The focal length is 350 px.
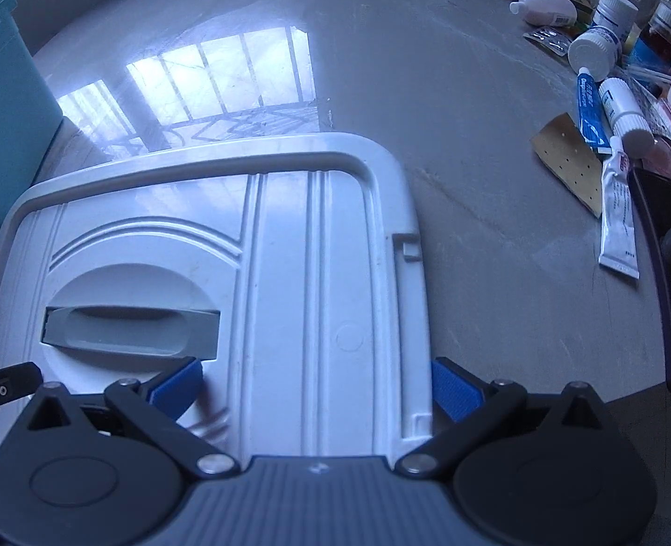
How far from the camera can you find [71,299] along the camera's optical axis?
15.1 centimetres

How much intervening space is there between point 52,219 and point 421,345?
24.0cm

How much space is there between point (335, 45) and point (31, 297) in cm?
31.4

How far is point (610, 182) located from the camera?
18.8cm

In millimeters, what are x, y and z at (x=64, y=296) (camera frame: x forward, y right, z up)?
(152, -154, -13)

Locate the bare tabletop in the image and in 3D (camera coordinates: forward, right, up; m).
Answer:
(485,106), at (0.229, 0.117, 0.129)

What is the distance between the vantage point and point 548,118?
22.4cm

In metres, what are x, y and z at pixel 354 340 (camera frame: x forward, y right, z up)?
(0.150, 0.009, -0.030)

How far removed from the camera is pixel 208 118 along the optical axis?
23.8 cm

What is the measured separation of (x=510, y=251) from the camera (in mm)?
183

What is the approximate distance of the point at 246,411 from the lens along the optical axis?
14.1 centimetres

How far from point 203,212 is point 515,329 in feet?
0.576

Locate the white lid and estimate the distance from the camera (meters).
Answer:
[275,255], 0.156 meters

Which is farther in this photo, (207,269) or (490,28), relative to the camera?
(490,28)

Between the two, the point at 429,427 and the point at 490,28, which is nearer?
the point at 429,427

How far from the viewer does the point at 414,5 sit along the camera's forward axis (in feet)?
0.988

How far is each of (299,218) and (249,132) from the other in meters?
0.107

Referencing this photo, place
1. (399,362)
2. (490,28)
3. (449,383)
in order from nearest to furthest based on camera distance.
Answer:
(449,383) → (399,362) → (490,28)

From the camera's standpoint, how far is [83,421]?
0.193 feet
